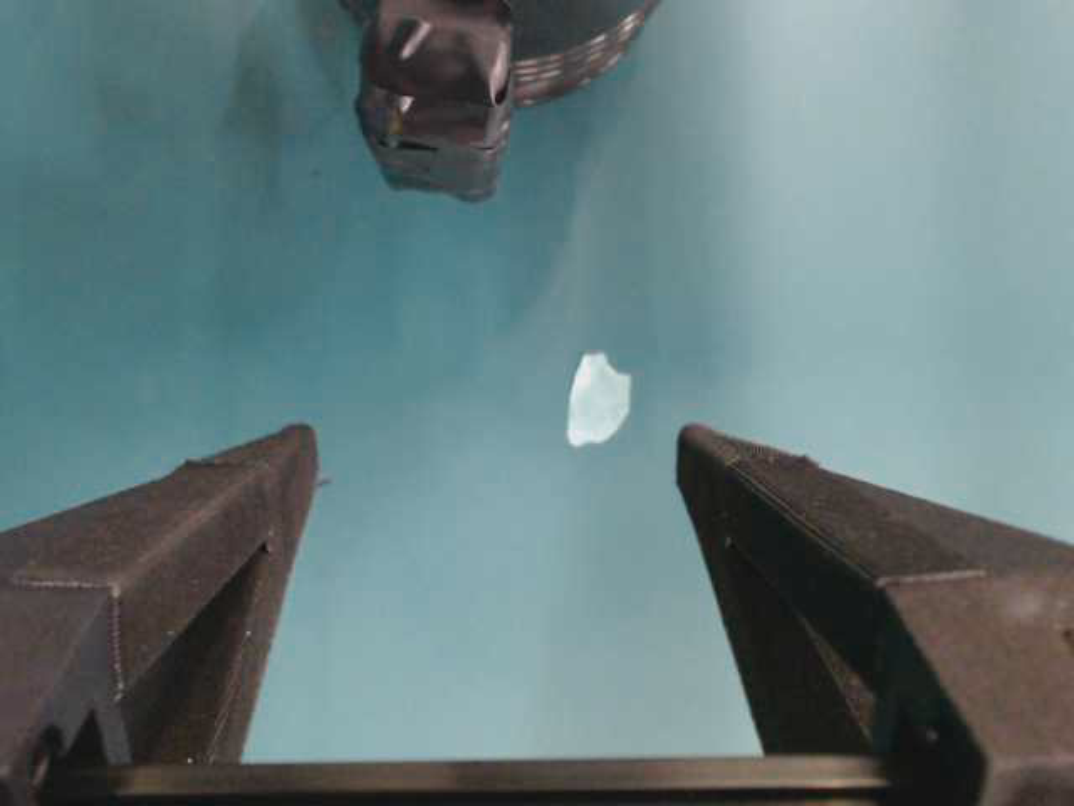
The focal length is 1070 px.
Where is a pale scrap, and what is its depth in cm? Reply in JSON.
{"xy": [599, 402], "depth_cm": 21.2}
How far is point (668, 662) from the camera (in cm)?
20.9
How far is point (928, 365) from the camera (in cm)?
21.3
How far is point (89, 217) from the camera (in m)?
0.213
